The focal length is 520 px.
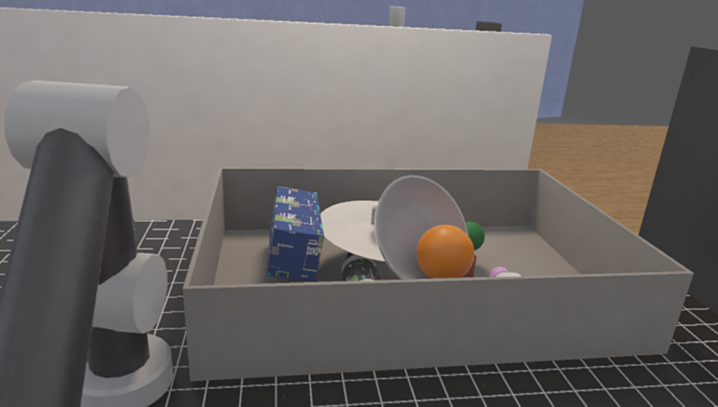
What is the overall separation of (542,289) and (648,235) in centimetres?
66.2

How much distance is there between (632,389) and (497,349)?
0.527ft

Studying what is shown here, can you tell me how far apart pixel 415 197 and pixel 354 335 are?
0.764 feet

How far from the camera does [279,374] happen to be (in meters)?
0.605

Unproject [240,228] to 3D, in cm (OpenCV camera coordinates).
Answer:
(-21.5, 4.5, 95.4)

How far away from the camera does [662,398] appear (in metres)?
0.607

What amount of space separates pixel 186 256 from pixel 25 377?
1.780 feet

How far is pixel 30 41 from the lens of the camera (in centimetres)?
111.8

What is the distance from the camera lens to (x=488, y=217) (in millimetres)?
1023

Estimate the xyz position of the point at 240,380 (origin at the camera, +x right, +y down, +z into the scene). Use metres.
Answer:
(-0.135, 0.201, 0.596)

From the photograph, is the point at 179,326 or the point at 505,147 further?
the point at 505,147

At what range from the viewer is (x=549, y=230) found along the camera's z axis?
0.967 meters

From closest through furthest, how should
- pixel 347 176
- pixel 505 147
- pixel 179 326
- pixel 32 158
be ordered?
pixel 32 158
pixel 179 326
pixel 347 176
pixel 505 147

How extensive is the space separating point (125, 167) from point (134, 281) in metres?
0.112

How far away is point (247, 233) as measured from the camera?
3.090 feet

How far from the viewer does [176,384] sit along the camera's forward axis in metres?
0.584

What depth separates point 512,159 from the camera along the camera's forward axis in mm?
1384

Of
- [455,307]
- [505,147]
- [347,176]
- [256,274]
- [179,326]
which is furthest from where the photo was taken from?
[505,147]

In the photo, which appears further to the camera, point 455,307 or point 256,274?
point 256,274

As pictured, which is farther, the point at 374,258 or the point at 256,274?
the point at 256,274

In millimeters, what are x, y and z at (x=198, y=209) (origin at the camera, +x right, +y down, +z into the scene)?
(-402, 16, 1313)

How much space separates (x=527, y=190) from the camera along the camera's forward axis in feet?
3.324

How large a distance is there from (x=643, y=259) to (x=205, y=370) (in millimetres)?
589
